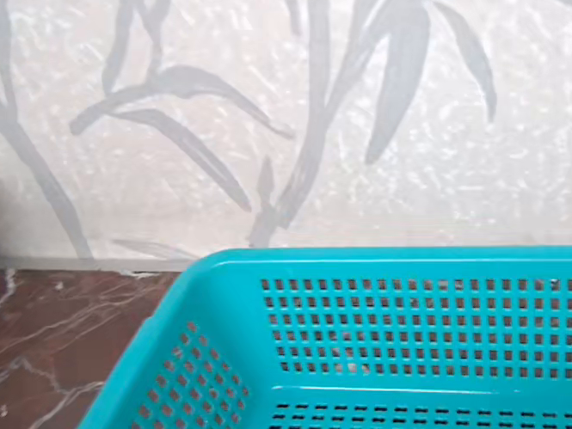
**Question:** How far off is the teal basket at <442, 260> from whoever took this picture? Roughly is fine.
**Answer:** Roughly 0.37 m from the viewpoint.

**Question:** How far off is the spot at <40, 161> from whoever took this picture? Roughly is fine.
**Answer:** Roughly 0.65 m from the viewpoint.

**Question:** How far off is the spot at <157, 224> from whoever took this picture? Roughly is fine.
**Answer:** Roughly 0.65 m from the viewpoint.

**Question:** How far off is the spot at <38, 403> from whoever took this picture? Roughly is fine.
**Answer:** Roughly 0.53 m from the viewpoint.

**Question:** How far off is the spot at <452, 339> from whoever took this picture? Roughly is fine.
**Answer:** Roughly 0.39 m from the viewpoint.

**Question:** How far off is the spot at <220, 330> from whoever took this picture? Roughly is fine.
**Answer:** Roughly 0.44 m from the viewpoint.

